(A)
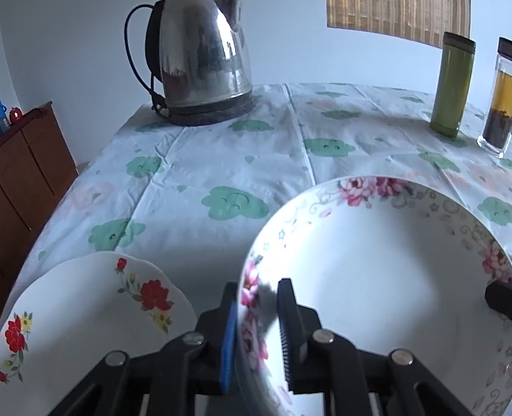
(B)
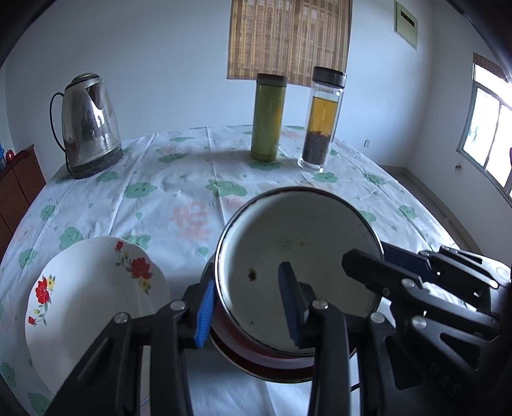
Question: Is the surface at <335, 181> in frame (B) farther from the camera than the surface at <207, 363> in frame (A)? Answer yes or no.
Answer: yes

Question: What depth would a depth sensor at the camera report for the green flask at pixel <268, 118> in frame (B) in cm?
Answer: ~34.9 cm

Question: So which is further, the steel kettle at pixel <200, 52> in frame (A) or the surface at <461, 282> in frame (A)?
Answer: the steel kettle at pixel <200, 52> in frame (A)

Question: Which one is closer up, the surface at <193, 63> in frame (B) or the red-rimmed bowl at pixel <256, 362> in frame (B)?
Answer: the red-rimmed bowl at pixel <256, 362> in frame (B)

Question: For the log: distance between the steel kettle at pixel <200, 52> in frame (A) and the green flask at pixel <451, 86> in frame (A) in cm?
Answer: ~41.4 cm

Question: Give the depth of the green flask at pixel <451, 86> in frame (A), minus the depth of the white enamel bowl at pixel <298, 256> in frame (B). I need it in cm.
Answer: 15.4 cm

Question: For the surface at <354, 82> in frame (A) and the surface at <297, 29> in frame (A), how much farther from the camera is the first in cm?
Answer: ~20.7 cm

